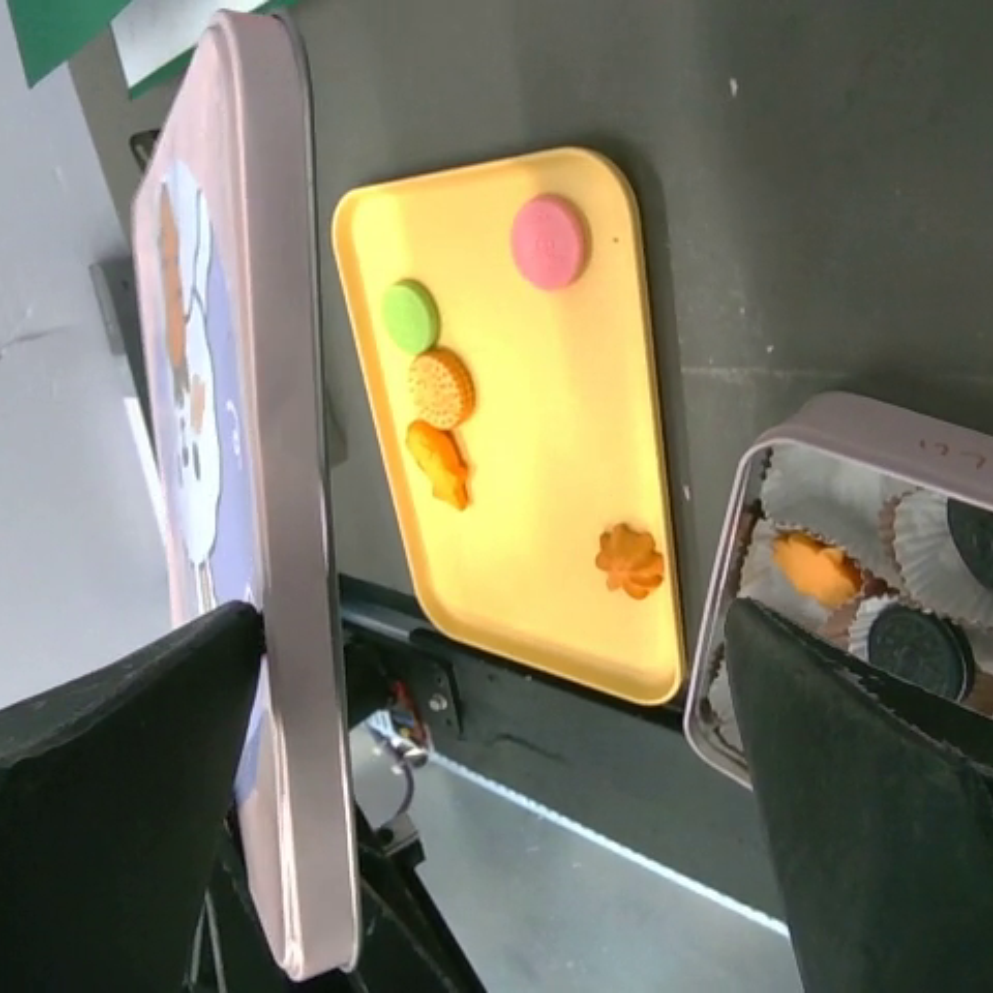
In pixel coordinates, is x of the orange round cookie at 441,387 minus x of the orange flower cookie at 629,559 positive or negative?
Answer: negative
Trimming the image from the bottom edge upward, which of the orange round cookie at 441,387 or the pink cookie at 547,226 stays visible longer?
Answer: the pink cookie
Suppose the gripper grabbed at its current spot and missed the orange flower cookie at 629,559; from the camera's view, was the miss to the right or left of the orange flower cookie at 629,559?
Answer: left
